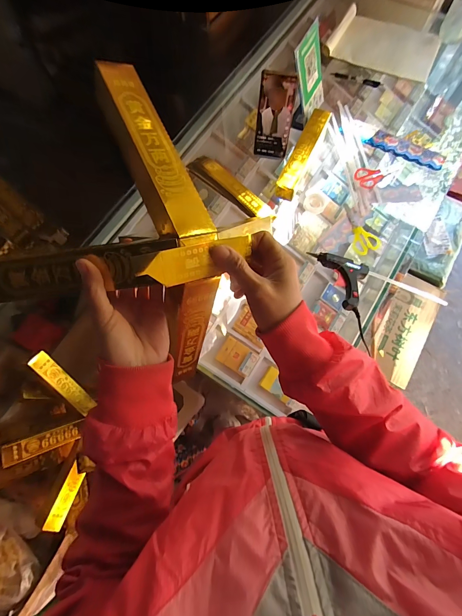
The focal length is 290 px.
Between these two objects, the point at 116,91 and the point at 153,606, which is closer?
the point at 153,606

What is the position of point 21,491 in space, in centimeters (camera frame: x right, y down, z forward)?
(-57.3, 50.3, 80.3)

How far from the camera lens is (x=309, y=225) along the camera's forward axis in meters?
0.777

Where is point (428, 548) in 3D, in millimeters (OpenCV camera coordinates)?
(122, 148, 181)

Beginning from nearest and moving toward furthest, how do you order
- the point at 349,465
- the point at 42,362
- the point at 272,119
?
1. the point at 349,465
2. the point at 272,119
3. the point at 42,362

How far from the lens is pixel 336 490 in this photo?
223 mm

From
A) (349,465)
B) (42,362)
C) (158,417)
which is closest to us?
(349,465)

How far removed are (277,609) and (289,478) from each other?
0.284ft

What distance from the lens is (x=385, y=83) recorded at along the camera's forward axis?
88.0 cm

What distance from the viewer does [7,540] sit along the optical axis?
2.252 feet

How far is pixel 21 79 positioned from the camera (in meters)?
1.622

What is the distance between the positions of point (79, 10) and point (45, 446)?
1697 millimetres

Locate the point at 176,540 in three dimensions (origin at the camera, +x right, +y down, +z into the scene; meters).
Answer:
(-0.039, 0.164, 0.206)

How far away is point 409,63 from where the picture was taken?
0.746 m

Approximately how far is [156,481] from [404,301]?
762 mm

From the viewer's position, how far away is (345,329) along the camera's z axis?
2.438ft

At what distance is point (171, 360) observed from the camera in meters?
0.306

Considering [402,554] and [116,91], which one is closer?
[402,554]

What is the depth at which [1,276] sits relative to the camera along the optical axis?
0.961 ft

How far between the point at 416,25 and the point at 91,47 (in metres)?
1.335

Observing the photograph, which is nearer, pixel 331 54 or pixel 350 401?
pixel 350 401

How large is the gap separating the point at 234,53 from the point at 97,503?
1.412 metres

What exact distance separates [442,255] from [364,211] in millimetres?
361
